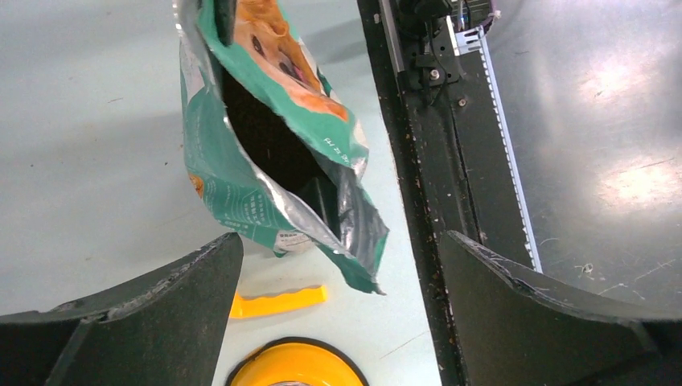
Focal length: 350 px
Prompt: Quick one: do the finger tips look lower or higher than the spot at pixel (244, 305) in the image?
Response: Higher.

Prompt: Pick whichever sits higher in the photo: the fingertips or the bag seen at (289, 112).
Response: The bag seen at (289, 112).

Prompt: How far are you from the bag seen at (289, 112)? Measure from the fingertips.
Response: 6.1cm.

